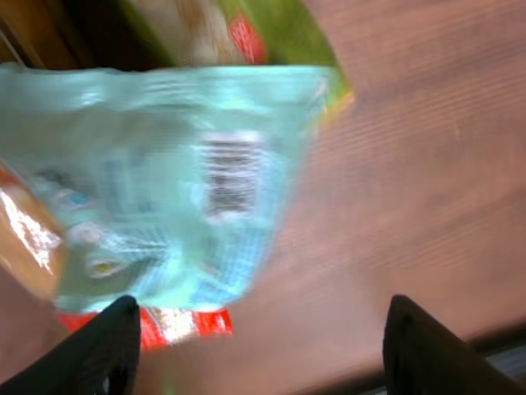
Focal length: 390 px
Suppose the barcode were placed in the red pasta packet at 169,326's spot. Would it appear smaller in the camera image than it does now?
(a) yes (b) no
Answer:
(a)
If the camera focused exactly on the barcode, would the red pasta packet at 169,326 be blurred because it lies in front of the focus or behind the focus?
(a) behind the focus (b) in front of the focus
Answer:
(a)
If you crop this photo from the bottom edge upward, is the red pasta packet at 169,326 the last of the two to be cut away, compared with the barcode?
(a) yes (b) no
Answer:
(b)
